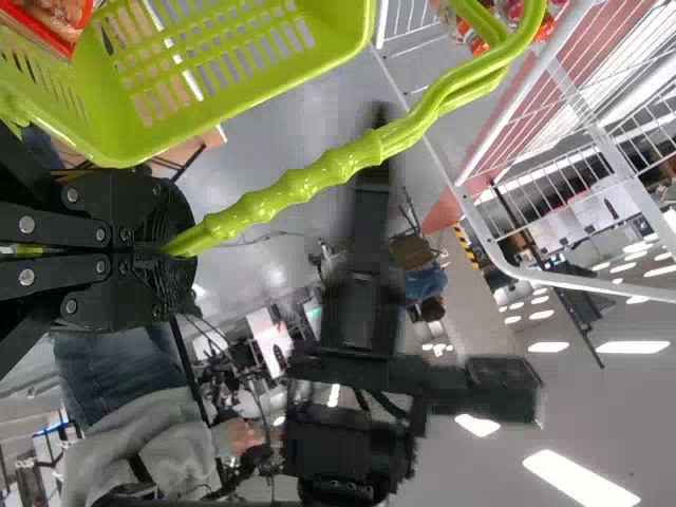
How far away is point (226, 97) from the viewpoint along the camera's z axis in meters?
0.323

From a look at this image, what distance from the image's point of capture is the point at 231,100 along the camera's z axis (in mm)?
321

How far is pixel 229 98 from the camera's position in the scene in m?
0.322

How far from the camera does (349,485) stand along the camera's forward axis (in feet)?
0.939

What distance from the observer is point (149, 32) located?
0.320m

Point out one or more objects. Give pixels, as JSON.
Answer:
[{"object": "knobbly plastic handle", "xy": [290, 189]}]

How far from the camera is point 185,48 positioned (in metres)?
0.324

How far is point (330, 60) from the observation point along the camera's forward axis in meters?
0.314

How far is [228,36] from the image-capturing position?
32.7 cm
